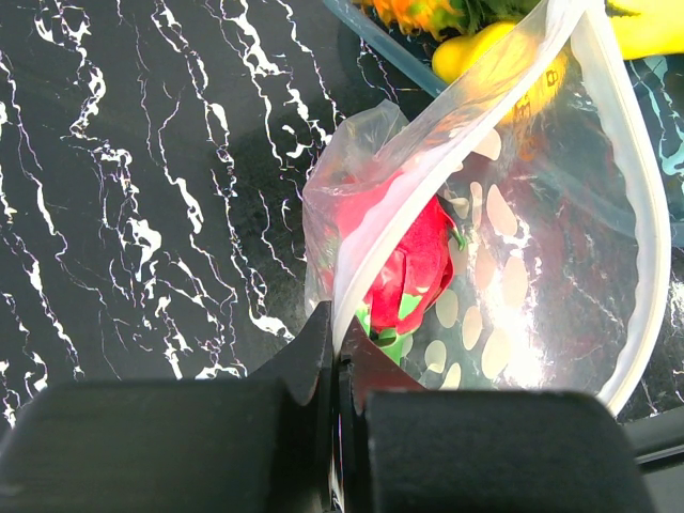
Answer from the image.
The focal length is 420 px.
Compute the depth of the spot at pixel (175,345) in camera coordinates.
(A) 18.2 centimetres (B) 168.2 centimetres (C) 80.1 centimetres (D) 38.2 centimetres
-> (D)
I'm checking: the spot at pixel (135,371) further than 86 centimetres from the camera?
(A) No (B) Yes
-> (A)
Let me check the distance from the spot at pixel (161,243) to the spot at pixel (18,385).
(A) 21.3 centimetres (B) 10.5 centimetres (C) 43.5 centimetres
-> (A)
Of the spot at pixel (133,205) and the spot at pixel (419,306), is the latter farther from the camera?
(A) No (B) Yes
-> (A)
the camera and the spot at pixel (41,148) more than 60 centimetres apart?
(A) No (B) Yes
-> (A)
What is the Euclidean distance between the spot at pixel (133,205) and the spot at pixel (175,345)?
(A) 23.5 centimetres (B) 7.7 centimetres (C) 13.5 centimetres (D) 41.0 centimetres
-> (C)
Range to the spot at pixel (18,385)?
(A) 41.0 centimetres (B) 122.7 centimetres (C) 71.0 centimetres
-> (A)
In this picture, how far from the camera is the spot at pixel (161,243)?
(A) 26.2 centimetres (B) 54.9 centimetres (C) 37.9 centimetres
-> (C)
